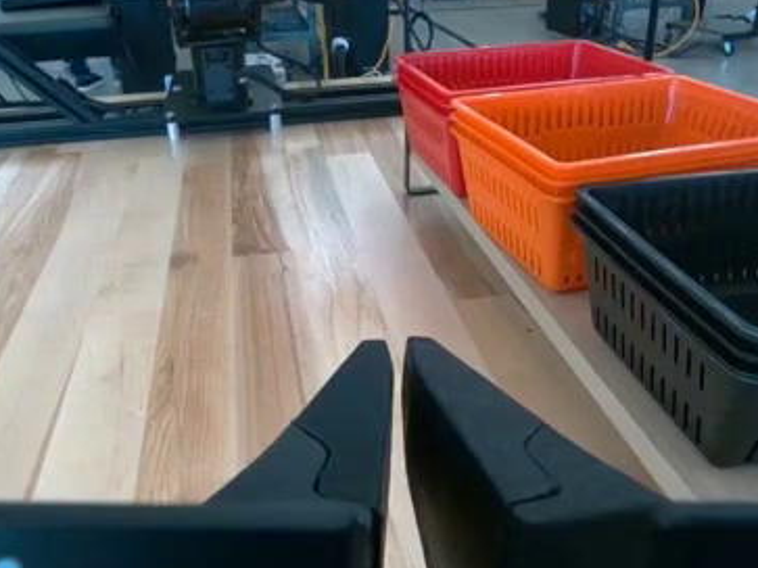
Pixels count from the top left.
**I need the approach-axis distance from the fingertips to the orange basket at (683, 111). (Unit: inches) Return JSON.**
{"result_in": 13.4}

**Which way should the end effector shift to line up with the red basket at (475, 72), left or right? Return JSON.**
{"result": "right"}

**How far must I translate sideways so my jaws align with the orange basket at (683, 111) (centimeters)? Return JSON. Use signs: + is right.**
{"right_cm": 21.6}

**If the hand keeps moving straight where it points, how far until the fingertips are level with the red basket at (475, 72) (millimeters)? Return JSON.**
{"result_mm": 421}

